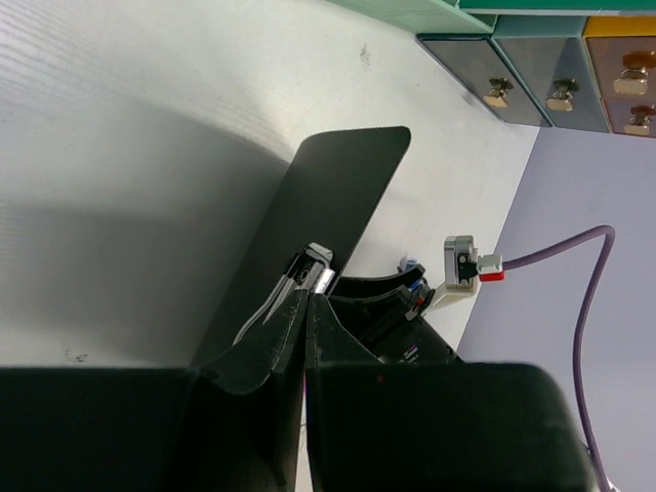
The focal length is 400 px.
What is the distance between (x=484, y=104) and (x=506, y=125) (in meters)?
0.120

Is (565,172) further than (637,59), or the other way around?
(565,172)

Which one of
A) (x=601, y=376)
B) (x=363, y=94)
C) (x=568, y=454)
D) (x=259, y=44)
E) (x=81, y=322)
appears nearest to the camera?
(x=568, y=454)

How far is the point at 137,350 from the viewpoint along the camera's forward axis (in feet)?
1.012

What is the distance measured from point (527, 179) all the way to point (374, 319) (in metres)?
0.744

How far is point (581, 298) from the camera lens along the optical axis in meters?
0.825

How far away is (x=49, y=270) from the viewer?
24.5 cm

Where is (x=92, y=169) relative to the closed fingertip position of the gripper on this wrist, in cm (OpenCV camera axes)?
(-13.7, -6.8, 9.6)

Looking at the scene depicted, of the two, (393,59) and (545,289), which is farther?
(545,289)

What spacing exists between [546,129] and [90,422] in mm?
1047

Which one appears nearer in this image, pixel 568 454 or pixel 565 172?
pixel 568 454

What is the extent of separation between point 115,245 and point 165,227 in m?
0.037

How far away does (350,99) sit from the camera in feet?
1.288

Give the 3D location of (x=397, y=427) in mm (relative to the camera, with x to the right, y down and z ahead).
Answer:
(6, 13, 31)

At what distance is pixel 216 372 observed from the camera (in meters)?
0.072

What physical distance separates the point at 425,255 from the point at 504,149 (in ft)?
0.919

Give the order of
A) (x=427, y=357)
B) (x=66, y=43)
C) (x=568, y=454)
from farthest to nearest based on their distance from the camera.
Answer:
(x=427, y=357) → (x=66, y=43) → (x=568, y=454)

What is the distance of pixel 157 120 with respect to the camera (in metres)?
0.264

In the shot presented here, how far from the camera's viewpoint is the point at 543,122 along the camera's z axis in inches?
24.19

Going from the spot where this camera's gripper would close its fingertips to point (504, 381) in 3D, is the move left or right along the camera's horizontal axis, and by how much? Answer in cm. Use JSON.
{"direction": "right", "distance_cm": 2.1}

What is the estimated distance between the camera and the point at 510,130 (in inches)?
28.60

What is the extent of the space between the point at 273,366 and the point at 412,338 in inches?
11.23

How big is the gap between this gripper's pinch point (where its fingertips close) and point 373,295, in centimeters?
26.8

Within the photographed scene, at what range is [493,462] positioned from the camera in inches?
1.15

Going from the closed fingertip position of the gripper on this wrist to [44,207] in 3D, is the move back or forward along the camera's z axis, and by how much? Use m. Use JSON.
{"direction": "forward", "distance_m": 0.083}

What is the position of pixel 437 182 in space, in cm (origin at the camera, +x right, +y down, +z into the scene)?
(16.5, -10.1, 58.1)

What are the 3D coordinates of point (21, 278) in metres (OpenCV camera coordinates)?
(-0.179, 0.015, 0.234)
